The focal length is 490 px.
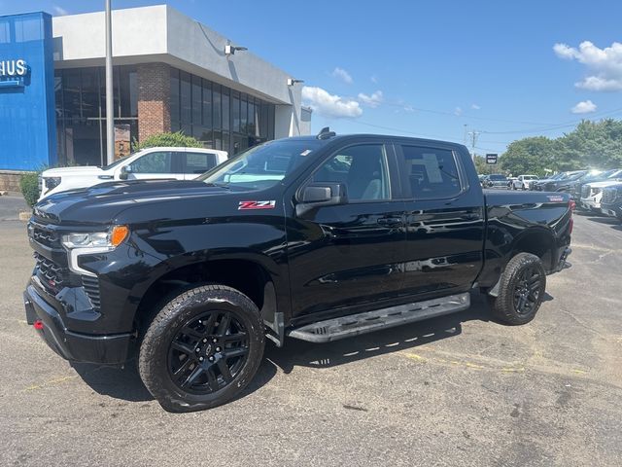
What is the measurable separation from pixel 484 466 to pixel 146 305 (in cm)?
239

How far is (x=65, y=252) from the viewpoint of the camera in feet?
10.2

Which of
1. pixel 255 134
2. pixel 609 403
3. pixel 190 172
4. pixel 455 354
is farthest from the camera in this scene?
pixel 255 134

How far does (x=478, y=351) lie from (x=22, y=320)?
4.59 metres

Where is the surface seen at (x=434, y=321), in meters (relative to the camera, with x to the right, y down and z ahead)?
(1.40, 0.99, 5.55)

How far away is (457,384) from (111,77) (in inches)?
574

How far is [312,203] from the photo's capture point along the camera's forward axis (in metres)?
3.67

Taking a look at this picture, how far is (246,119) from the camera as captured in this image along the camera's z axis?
29422 mm

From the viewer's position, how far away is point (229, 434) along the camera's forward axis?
3.13 metres

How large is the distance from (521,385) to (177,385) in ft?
8.85

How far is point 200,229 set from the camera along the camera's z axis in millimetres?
3246

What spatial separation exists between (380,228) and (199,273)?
4.96 ft

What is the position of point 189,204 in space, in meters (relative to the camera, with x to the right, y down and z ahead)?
(-0.81, -0.19, 3.27)

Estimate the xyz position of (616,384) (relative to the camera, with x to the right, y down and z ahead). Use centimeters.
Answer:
(253, 125, 407)

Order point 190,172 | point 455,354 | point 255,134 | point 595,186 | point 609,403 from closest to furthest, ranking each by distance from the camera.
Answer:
point 609,403, point 455,354, point 190,172, point 595,186, point 255,134

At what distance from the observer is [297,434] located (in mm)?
3156

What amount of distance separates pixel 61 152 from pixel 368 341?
73.4ft

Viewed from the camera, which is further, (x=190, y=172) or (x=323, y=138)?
(x=190, y=172)

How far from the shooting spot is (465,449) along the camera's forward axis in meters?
3.05

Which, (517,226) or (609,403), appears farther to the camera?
(517,226)

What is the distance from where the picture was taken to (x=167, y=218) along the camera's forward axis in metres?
3.16

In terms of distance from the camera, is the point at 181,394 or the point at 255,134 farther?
the point at 255,134

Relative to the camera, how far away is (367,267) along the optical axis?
160 inches
